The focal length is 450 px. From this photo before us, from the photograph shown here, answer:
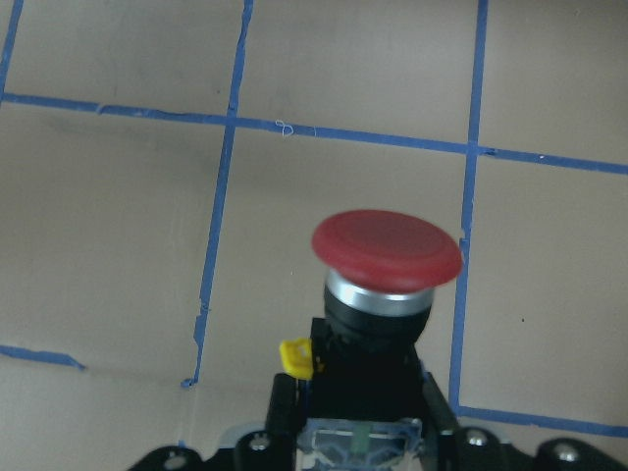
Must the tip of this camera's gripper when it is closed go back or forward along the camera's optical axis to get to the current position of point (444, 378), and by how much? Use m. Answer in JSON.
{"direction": "forward", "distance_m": 0.256}

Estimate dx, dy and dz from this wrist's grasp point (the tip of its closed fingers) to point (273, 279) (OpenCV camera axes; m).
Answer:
(-0.053, -0.018, 0.270)

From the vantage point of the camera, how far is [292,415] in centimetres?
13.8

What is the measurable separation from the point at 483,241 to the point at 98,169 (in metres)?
0.379

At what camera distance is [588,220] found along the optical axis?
0.436 m

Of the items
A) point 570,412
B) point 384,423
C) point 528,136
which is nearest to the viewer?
point 384,423

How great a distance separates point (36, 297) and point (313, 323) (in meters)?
0.389

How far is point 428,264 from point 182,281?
13.92 inches

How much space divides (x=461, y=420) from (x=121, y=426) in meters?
0.308

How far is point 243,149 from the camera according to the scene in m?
0.448

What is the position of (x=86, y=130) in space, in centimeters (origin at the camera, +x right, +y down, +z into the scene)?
(-22.8, -10.7, 45.2)

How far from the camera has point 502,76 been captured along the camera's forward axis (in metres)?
0.457

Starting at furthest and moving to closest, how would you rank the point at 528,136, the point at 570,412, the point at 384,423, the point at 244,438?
1. the point at 528,136
2. the point at 570,412
3. the point at 384,423
4. the point at 244,438

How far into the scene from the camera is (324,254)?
12.4 centimetres

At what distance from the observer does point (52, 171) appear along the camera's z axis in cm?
44.6

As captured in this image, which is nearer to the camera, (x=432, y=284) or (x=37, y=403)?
(x=432, y=284)

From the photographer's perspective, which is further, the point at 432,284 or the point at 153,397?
the point at 153,397

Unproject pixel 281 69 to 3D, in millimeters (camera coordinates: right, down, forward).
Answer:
(-36, -170, 460)

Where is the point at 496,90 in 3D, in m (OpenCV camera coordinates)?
(0.179, -0.147, 0.455)

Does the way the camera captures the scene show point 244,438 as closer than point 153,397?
Yes

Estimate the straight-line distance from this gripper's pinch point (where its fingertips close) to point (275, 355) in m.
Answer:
0.270

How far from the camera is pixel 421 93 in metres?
0.455

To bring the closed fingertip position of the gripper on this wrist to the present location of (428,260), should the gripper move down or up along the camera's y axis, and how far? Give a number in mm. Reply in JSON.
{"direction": "up", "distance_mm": 52}

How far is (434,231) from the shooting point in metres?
0.125

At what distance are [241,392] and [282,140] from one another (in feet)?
0.795

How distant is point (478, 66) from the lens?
1.506ft

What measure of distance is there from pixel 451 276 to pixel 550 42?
17.76 inches
